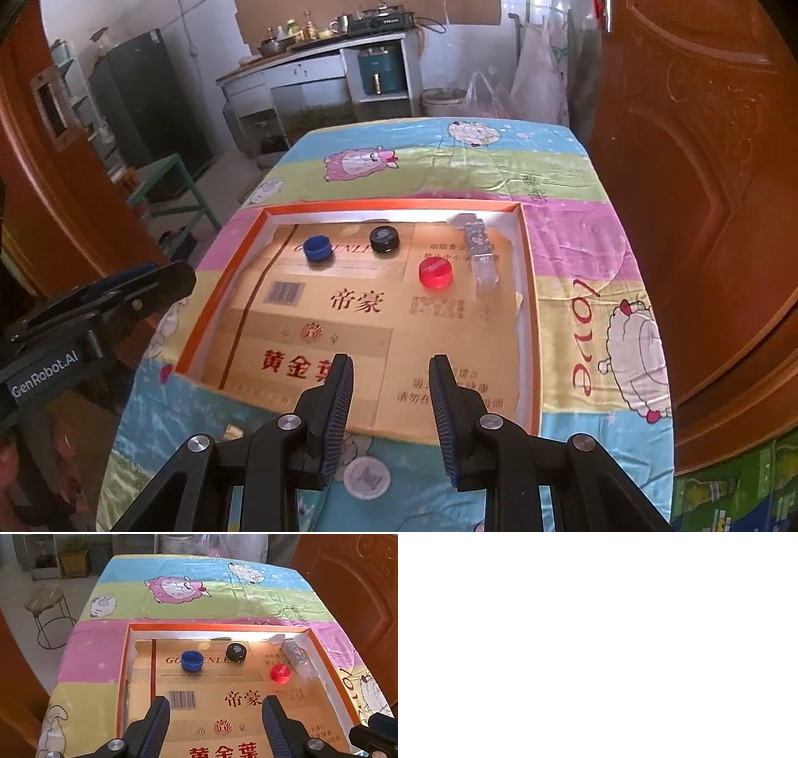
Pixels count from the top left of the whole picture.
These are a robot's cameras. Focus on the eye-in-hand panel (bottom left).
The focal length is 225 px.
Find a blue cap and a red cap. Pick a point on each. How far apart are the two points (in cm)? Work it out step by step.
Blue cap: at (192, 660), depth ~ 29.7 cm
Red cap: at (280, 672), depth ~ 30.7 cm
Offset across the image ~ 12.4 cm
Depth offset = 30.7 - 29.7 = 1.0 cm
Straight-line distance = sqrt(offset across the image**2 + depth offset**2) = sqrt(12.4**2 + 1.0**2) = 12.4 cm
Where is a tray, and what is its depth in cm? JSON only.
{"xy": [330, 665], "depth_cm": 32.0}
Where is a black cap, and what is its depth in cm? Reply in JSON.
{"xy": [236, 651], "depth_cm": 32.6}
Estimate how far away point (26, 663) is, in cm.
18.9
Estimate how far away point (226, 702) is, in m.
0.270
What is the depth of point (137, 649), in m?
0.312
